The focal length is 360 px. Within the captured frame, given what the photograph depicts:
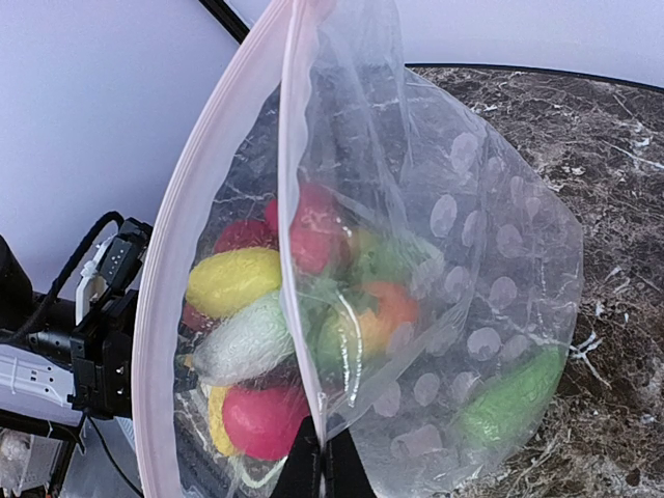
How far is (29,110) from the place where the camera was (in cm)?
44.6

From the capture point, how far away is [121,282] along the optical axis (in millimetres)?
240

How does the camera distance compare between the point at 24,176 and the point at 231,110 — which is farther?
the point at 24,176

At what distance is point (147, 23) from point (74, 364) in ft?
2.178

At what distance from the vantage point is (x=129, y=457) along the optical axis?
1.669 ft

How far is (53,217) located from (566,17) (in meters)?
0.893

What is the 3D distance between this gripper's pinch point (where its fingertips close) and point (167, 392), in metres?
0.055

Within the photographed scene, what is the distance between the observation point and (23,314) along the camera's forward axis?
21.6 centimetres

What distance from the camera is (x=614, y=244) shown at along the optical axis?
0.282 metres

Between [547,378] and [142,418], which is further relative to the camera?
[547,378]

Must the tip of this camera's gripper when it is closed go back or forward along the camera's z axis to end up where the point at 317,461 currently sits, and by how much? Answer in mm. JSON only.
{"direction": "back", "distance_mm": 22}

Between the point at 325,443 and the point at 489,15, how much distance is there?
22.20 inches

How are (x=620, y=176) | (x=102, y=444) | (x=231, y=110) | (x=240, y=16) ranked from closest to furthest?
(x=231, y=110), (x=620, y=176), (x=102, y=444), (x=240, y=16)

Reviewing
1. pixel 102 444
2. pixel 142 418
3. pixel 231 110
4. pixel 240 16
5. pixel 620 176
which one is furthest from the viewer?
pixel 240 16

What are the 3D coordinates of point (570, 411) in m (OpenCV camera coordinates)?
(0.227, 0.148, 0.248)

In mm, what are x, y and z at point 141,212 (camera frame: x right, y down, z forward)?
(-373, -78, 667)

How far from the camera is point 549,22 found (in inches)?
13.86

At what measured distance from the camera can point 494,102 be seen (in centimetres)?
43.5

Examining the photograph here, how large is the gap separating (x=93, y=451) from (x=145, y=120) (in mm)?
712

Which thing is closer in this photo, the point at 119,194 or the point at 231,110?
the point at 231,110

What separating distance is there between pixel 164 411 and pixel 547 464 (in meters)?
0.322

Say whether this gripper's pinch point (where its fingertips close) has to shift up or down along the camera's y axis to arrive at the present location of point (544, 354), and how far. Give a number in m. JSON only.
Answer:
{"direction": "down", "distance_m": 0.041}

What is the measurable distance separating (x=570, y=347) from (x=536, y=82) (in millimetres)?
367

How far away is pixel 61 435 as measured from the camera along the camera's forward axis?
58.9 cm

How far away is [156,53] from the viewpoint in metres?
0.593

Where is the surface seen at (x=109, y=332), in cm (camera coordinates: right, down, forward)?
(-16.5, 6.4, 23.7)

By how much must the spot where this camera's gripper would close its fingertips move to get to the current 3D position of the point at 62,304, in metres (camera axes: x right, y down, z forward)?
(-0.224, -0.005, 0.154)
